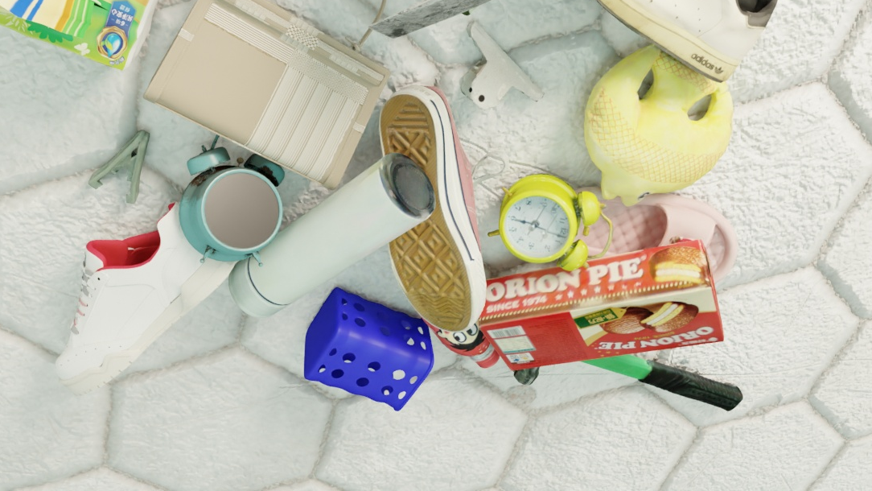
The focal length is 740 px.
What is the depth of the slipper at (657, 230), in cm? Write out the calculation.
Opposite edges: (592, 226), (735, 259)
True size across the view ~ 15.8 cm
Size in the image = sqrt((735 - 592)**2 + (259 - 226)**2) = 147 px
Distance from the camera = focal length * true size / size in the image = 740 * 15.8 / 147 = 79.5 cm
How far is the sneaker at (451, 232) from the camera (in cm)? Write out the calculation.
Opposite edges: (412, 85), (448, 330)
True size across the view ~ 23.8 cm
Size in the image = sqrt((448 - 412)**2 + (330 - 85)**2) = 248 px
Distance from the camera = focal length * true size / size in the image = 740 * 23.8 / 248 = 71.0 cm
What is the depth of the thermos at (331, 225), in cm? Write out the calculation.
Opposite edges: (239, 307), (424, 172)
True size across the view ~ 21.3 cm
Size in the image = sqrt((424 - 239)**2 + (307 - 172)**2) = 229 px
Distance from the camera = focal length * true size / size in the image = 740 * 21.3 / 229 = 68.8 cm
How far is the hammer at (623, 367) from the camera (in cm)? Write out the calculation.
Opposite edges: (516, 370), (743, 397)
True size across the view ~ 28.6 cm
Size in the image = sqrt((743 - 516)**2 + (397 - 370)**2) = 229 px
Distance from the camera = focal length * true size / size in the image = 740 * 28.6 / 229 = 92.4 cm
